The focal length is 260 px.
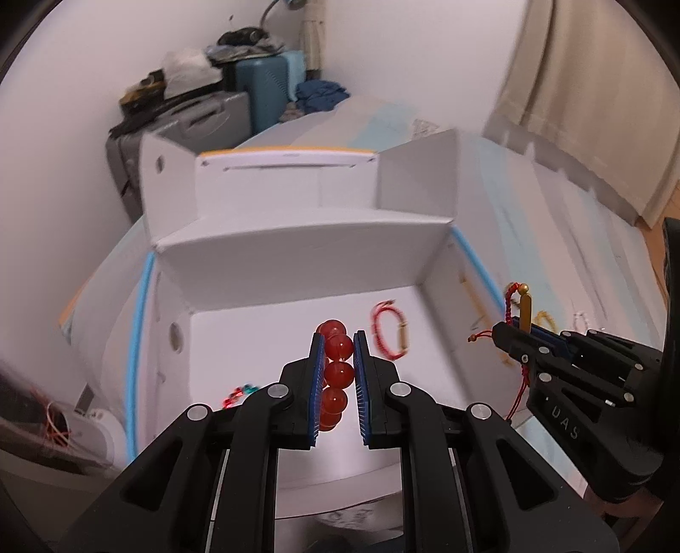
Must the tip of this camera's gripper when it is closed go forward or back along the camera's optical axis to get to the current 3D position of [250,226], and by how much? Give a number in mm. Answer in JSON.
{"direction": "forward", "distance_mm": 108}

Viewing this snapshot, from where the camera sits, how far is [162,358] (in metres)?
0.193

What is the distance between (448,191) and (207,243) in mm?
282

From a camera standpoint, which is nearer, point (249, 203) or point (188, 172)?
point (188, 172)

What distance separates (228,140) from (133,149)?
33.1 centimetres

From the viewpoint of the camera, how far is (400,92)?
94.7 centimetres

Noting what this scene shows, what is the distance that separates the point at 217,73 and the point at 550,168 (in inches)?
58.76

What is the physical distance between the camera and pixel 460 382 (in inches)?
11.26

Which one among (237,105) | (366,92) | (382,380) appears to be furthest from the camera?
(366,92)

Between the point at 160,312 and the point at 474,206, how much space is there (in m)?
0.672

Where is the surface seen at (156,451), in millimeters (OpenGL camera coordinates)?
(-47, -44, -44)

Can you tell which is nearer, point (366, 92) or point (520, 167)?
point (520, 167)

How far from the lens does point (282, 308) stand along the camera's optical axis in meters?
0.325

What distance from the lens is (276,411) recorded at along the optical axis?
6.8cm

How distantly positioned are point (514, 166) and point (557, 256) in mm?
521

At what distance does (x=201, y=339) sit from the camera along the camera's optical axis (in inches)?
11.11

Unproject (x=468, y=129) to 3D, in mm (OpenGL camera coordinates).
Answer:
(610, 701, -969)

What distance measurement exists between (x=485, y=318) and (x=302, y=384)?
0.240 m

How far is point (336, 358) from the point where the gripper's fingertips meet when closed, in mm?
18

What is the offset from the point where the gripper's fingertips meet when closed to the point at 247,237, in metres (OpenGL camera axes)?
(-0.086, 0.075, -0.106)

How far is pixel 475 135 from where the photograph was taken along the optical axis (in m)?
0.933

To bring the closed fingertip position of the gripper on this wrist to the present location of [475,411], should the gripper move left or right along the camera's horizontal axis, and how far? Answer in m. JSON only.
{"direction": "right", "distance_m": 0.040}

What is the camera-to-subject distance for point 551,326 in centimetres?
35.5

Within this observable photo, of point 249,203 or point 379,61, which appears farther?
point 379,61

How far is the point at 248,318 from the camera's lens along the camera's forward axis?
31.0cm

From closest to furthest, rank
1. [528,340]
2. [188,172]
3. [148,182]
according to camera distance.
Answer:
[528,340]
[148,182]
[188,172]

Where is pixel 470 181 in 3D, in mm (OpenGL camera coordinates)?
(401, 296, -681)
